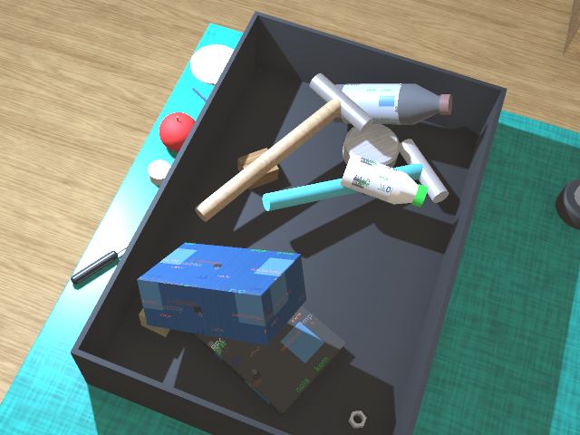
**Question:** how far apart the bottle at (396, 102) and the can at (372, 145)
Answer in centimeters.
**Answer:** 7.8 cm

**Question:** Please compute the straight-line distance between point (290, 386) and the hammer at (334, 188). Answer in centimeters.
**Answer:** 29.0 cm

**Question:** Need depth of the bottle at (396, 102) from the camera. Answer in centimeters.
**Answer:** 108.2 cm

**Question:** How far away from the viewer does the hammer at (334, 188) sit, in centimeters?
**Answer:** 104.9 cm

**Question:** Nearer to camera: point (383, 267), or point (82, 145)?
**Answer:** point (383, 267)

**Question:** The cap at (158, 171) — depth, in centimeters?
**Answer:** 109.1 cm

